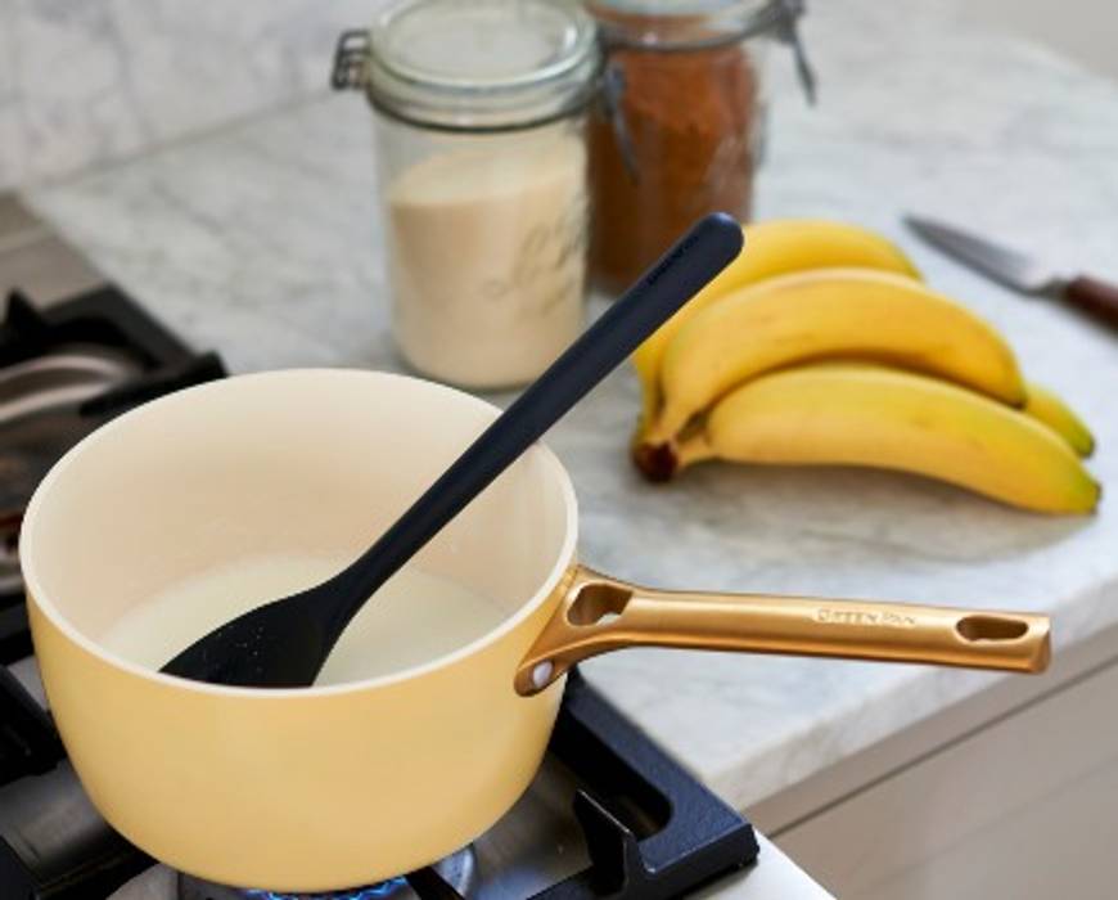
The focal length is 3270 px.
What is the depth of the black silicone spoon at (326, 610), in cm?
127.4
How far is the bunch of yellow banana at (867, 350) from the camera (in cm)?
156.0
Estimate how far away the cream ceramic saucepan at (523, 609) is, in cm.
124.0
